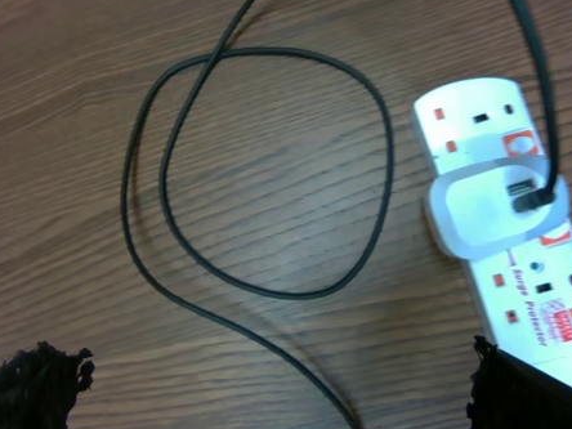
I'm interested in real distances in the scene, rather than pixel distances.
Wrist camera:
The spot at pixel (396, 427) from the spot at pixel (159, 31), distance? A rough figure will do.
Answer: Roughly 34 cm.
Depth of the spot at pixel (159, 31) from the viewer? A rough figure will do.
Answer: Roughly 33 cm.
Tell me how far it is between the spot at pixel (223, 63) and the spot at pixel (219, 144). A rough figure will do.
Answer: Roughly 6 cm.
